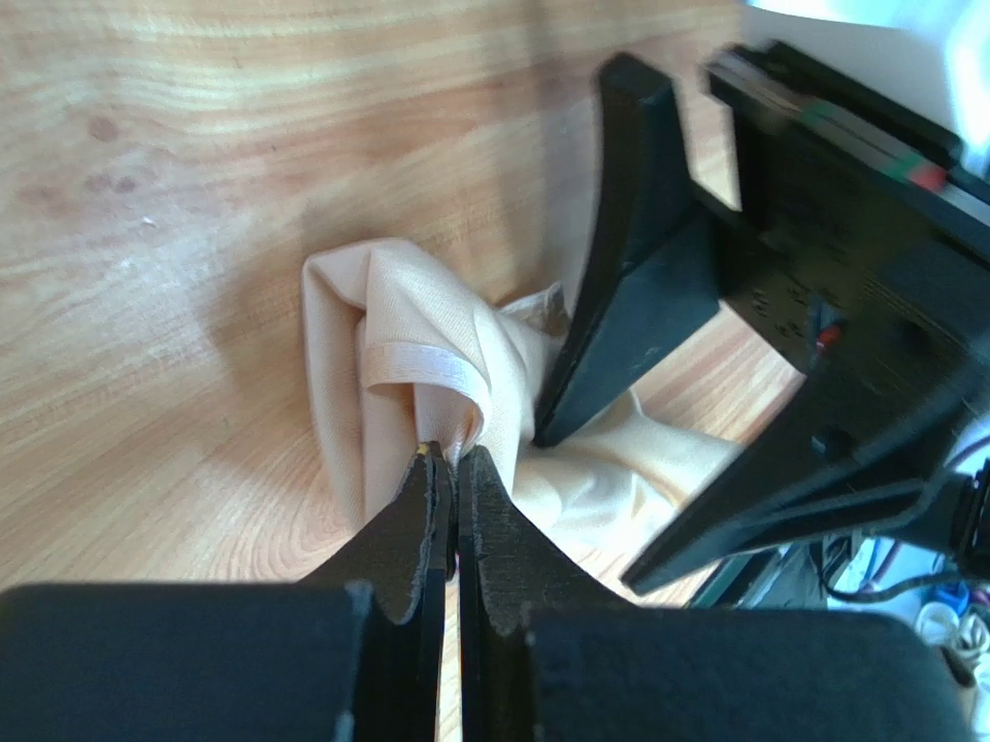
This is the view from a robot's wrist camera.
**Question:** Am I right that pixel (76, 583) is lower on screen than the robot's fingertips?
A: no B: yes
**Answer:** B: yes

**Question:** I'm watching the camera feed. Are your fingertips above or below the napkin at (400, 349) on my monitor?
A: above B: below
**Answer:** B: below

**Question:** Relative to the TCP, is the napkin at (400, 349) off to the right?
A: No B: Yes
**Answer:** A: No

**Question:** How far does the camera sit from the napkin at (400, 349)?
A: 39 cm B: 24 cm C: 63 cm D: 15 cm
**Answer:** D: 15 cm

